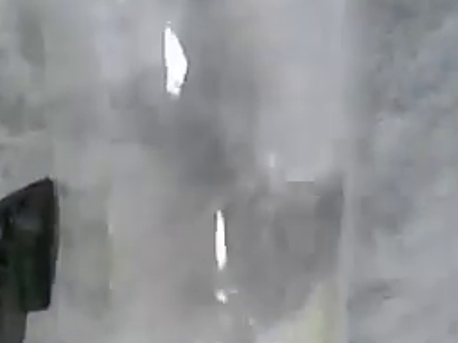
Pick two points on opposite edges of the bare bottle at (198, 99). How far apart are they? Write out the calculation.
Actual size ≈ 5.2 cm
Opposite edges: (45, 99), (361, 99)
Size in pixels = 361 − 45 = 316 px
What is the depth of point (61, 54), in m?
0.125
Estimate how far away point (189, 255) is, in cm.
13.0
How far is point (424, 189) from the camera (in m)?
0.145
